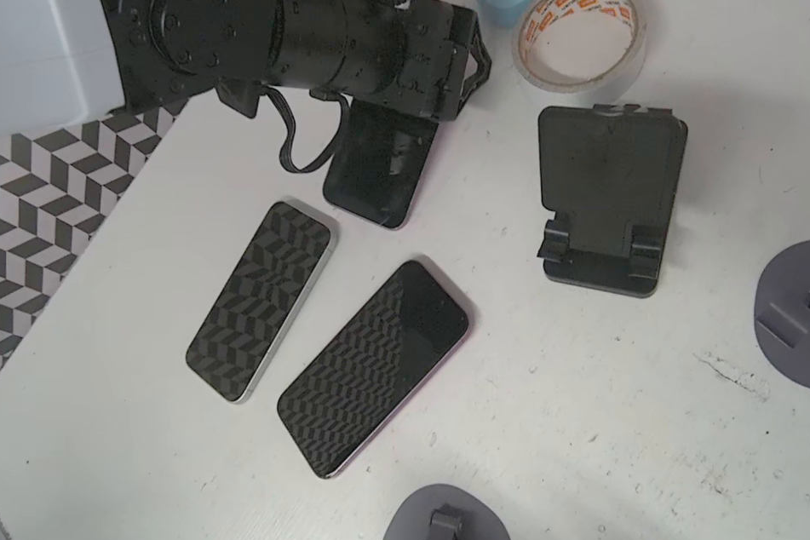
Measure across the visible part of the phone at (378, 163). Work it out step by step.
Physical size ≈ 6.8 cm
Edges: (338, 150), (420, 177)
Size in the image = √((420 - 338)² + (177 - 150)²) = 86 px
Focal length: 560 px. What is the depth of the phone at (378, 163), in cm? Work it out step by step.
Depth = focal length · physical size / size in the image = 560 · 6.8 / 86 = 44.3 cm
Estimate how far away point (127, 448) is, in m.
0.456
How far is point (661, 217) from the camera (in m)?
0.312
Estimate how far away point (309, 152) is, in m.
0.480
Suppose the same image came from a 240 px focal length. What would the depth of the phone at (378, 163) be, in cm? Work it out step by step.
Depth = focal length · physical size / size in the image = 240 · 6.8 / 86 = 19.0 cm
